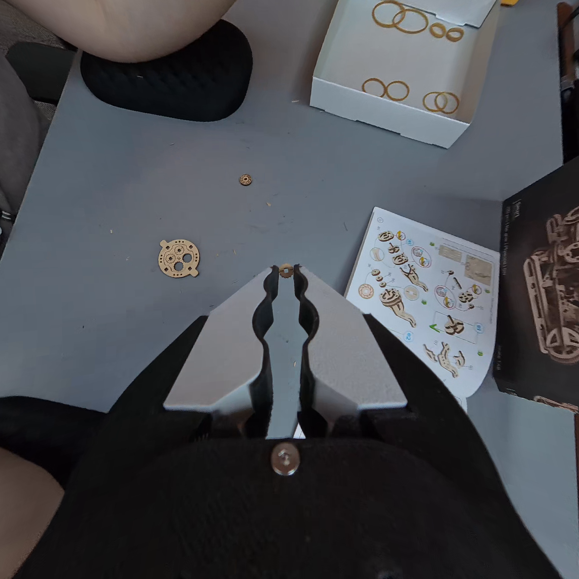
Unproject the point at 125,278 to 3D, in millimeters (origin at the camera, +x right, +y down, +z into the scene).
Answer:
(-165, -11, 245)

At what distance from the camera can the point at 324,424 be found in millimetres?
217

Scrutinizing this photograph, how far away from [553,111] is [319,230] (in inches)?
12.53

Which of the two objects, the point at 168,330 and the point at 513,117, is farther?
the point at 513,117

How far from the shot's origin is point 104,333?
23.6 cm

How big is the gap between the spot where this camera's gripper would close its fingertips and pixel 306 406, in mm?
139

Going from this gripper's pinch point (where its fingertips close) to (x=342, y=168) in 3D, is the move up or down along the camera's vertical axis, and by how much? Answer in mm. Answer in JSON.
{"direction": "up", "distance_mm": 122}

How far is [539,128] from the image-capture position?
284 mm

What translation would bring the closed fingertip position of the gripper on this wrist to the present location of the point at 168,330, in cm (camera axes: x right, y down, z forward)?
(-11.6, 5.3, 8.4)

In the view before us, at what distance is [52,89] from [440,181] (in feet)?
1.95

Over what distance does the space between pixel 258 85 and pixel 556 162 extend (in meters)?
0.35

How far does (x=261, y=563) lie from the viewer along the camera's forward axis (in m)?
0.04

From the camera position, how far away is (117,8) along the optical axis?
8.34 inches

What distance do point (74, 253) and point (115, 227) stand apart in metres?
0.05

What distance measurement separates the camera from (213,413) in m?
0.06

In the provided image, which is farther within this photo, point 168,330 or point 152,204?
point 152,204

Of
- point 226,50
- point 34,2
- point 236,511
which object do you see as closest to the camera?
point 236,511

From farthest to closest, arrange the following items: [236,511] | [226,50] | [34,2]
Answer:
[226,50] > [34,2] > [236,511]

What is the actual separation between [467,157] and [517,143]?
62mm

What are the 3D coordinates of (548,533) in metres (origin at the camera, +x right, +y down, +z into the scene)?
(0.226, 0.213, 0.213)

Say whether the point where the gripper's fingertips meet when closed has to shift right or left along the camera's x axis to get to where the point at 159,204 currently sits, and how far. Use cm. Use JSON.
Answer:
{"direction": "left", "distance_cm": 13.7}

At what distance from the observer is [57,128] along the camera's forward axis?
0.27 meters

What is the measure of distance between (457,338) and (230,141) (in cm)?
31.1

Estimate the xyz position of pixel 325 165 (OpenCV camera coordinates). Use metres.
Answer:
(0.041, -0.139, 0.271)

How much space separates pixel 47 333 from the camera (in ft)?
0.77

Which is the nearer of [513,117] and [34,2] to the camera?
[34,2]

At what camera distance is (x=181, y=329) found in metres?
0.24
